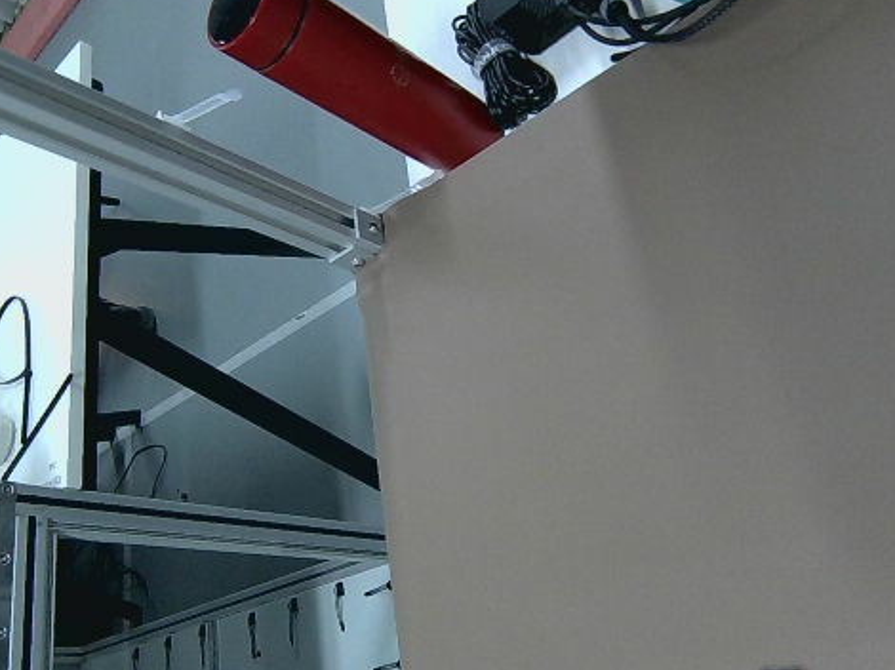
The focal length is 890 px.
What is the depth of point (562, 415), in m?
0.55
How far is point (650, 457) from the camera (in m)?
0.50
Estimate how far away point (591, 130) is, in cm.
57.1
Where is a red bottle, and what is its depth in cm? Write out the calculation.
Location: (351, 75)
Edges: (326, 111), (378, 33)
Span in pixels = sqrt((378 - 326)^2 + (111 - 33)^2) = 94 px
Physical span ≈ 6.5 cm
Distance = focal length * physical span / span in pixels = 890 * 6.5 / 94 = 61.5 cm
